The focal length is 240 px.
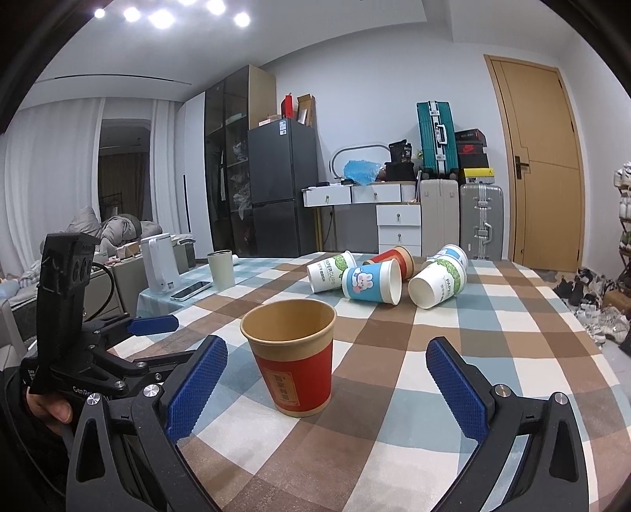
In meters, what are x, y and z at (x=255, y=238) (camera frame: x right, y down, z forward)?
(-0.713, -0.351, 2.370)

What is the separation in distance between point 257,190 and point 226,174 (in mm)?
628

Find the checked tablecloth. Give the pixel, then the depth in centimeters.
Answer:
(493, 315), 29.8 centimeters

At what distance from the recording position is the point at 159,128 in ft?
7.708

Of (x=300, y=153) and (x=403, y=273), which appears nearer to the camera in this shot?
(x=403, y=273)

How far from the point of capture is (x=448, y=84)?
1.566 meters

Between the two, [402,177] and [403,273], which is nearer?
[403,273]

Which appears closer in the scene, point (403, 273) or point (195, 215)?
point (403, 273)

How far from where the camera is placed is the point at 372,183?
70.04 inches

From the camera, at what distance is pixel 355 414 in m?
0.177

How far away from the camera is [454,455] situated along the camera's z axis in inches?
4.61

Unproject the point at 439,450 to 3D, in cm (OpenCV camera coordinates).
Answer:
(8.2, 12.9, 12.5)

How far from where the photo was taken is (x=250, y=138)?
2061 mm

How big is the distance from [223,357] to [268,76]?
325.0 centimetres

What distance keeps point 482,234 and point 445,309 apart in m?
1.529

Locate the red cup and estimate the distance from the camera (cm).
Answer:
(292, 358), 15.2 cm

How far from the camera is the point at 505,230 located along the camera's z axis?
178.7 centimetres

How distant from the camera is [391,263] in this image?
0.361m

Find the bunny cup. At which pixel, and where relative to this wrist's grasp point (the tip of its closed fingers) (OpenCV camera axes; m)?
(371, 282), offset (0.068, -0.022, 0.236)

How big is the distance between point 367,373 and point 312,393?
0.260 ft
